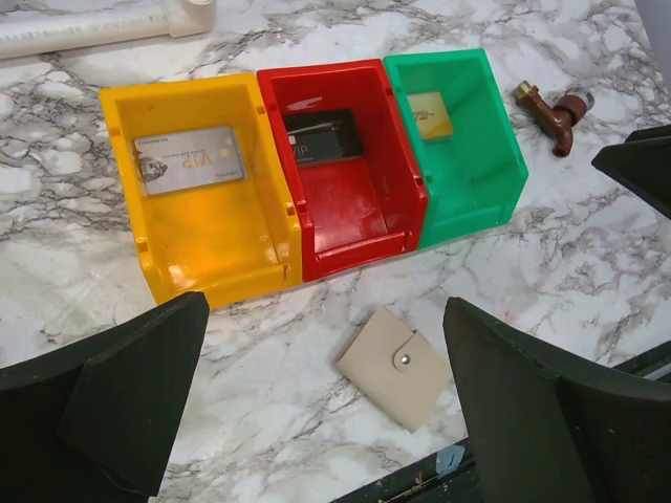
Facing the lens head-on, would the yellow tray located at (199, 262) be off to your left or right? right
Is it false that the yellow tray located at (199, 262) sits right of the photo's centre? yes
